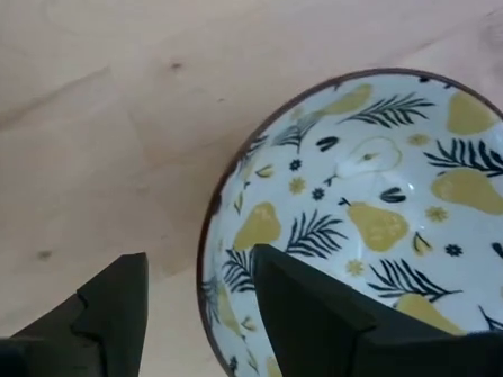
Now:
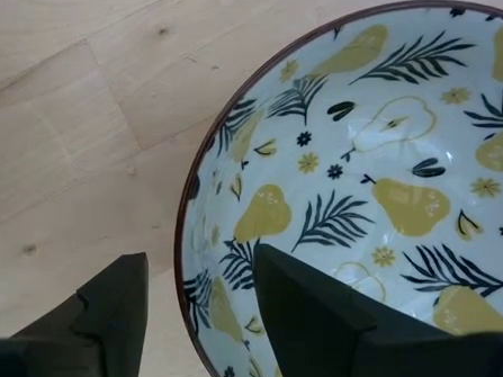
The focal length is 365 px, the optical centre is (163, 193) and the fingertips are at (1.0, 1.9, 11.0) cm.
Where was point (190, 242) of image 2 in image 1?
[209, 253]
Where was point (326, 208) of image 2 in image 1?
[309, 225]
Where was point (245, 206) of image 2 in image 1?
[244, 220]
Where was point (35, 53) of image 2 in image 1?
[61, 77]
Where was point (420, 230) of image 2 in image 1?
[384, 246]
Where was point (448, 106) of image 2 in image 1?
[411, 147]
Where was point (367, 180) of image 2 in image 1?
[344, 202]
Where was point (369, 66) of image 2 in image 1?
[355, 112]
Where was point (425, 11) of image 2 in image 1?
[401, 77]
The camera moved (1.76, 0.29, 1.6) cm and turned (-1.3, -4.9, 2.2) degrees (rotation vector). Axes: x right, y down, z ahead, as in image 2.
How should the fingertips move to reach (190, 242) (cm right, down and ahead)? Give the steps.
In image 1: (209, 253)
Lens distortion: small
With the camera's turn undone = (209, 253) rotated by (1.3, 4.9, -2.2) degrees = (243, 243)
Shift in x = 243 - 190 = 53 px
Pixels from centre = 243 - 163 = 80 px
Depth = (focal length × move right - pixels from centre × move ahead) / shift = (365 × 1.76 - 80 × 1.6) / 53 = (642.4 - 128) / 53 = 514.4 / 53 = 9.7 cm
Right of the camera = (x - centre x) × depth / focal length = (190 - 163) × 9.7 / 365 = 0.7 cm
Down from the camera = (y - centre y) × depth / focal length = (242 - 193) × 9.7 / 365 = 1.3 cm
From the fingertips = (right, down, depth) - fingertips = (0.7, 1.3, 9.7) - (1.0, 1.9, 11.0) = (-0.3, -0.6, -1.3) cm
Between the fingers? maybe
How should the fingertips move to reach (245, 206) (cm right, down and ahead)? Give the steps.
In image 1: (244, 220)
Lens distortion: small
With the camera's turn undone = (244, 220) rotated by (1.3, 4.9, -2.2) degrees = (278, 208)
Shift in x = 278 - 245 = 33 px
Pixels from centre = 278 - 163 = 115 px
Depth = (focal length × move right - pixels from centre × move ahead) / shift = (365 × 1.76 - 115 × 1.6) / 33 = (642.4 - 184) / 33 = 458.4 / 33 = 13.9 cm
Right of the camera = (x - centre x) × depth / focal length = (245 - 163) × 13.9 / 365 = 3.1 cm
Down from the camera = (y - centre y) × depth / focal length = (206 - 193) × 13.9 / 365 = 0.5 cm
From the fingertips = (right, down, depth) - fingertips = (3.1, 0.5, 13.9) - (1.0, 1.9, 11.0) = (2.1, -1.4, 2.9) cm
Between the fingers? no
